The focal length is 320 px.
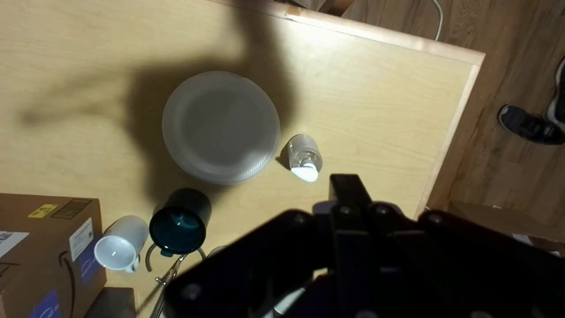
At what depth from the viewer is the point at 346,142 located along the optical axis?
65.6 centimetres

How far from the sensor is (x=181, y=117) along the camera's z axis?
1.990 ft

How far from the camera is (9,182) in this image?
64.0 centimetres

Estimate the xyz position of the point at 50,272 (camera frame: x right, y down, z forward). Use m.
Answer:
(-0.366, 0.176, 0.506)

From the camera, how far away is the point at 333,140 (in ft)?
2.140

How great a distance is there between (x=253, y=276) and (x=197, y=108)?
0.548 metres

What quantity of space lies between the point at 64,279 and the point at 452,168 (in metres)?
1.580

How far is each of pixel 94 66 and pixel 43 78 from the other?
9.3cm

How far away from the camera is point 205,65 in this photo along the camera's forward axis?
0.588 meters

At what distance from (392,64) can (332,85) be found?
119 mm

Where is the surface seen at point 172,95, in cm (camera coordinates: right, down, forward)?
(-20.4, -11.6, 58.8)

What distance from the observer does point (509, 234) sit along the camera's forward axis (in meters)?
1.449

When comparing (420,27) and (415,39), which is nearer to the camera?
(415,39)

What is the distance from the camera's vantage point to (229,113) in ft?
2.016

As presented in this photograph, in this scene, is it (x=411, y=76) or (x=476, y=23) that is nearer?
(x=411, y=76)

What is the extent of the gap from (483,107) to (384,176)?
3.584 feet

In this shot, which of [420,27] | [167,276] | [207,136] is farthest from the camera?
[420,27]

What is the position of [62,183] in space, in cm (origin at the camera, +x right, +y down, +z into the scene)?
(-44.4, 4.8, 64.7)

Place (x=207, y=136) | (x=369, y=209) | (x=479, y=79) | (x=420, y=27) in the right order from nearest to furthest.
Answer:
1. (x=369, y=209)
2. (x=207, y=136)
3. (x=420, y=27)
4. (x=479, y=79)

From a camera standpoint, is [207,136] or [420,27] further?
[420,27]

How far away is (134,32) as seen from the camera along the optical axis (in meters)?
0.564

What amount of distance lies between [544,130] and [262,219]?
4.656 feet

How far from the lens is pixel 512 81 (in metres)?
1.448
